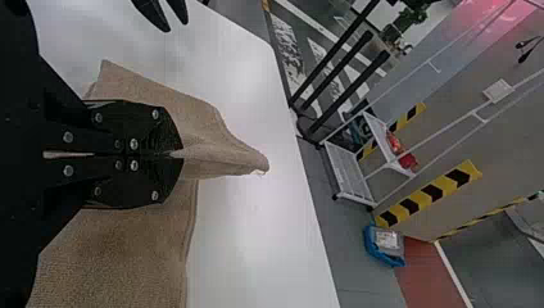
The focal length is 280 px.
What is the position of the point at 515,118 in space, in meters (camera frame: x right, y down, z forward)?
(1.408, -0.201, 1.627)

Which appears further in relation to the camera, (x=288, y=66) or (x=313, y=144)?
(x=288, y=66)

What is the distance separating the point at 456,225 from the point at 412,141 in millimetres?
834

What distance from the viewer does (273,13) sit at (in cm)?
419.3

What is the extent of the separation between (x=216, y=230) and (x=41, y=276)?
0.18 meters

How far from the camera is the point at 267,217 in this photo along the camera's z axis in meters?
0.43

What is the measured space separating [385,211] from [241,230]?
78.68 inches

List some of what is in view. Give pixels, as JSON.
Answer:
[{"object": "towel", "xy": [212, 137]}]

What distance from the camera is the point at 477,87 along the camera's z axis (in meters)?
1.87

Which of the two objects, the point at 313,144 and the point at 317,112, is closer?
the point at 313,144

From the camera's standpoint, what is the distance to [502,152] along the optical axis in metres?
1.64

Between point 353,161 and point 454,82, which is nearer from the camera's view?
point 454,82

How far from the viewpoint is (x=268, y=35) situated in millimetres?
3289

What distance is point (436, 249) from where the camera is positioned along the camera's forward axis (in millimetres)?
2532

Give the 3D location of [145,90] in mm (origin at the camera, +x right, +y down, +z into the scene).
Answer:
(-191, -91, 405)

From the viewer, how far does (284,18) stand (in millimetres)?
4379

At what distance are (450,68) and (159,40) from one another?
2208 millimetres

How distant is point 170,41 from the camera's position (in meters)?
0.58
